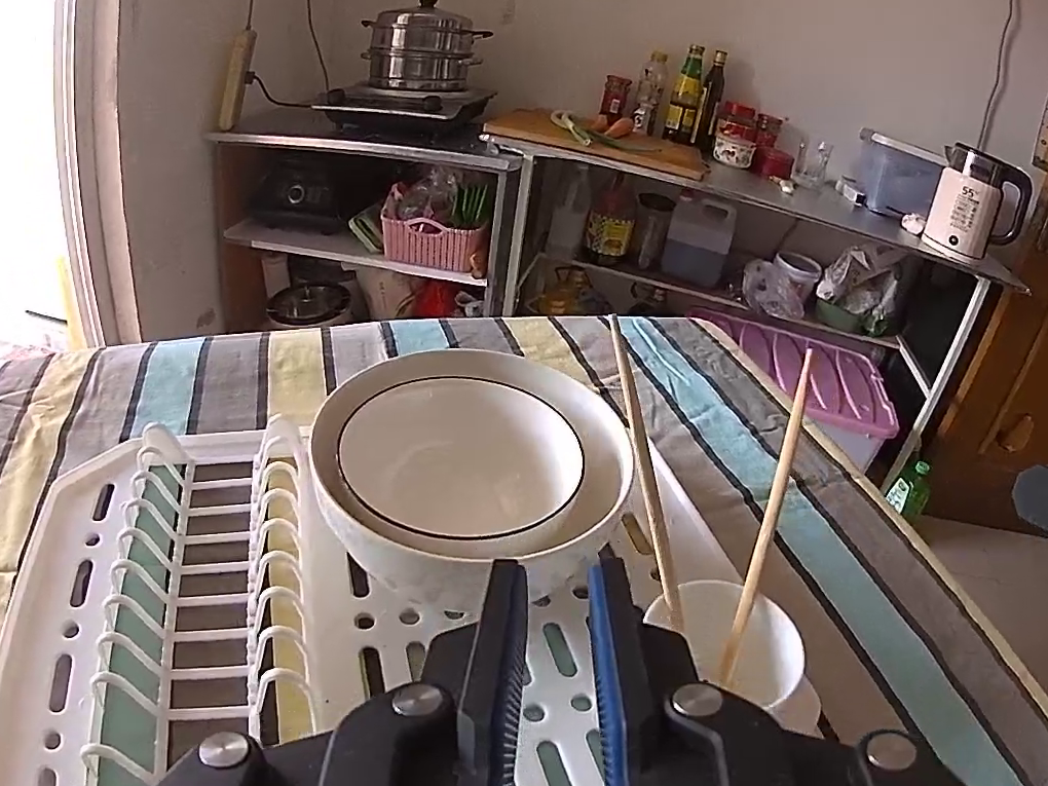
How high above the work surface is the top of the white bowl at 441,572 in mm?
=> 80
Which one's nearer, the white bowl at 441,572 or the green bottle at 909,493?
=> white bowl
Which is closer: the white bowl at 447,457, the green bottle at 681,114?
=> white bowl
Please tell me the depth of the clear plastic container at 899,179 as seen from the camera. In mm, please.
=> 1251
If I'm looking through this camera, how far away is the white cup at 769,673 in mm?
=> 233
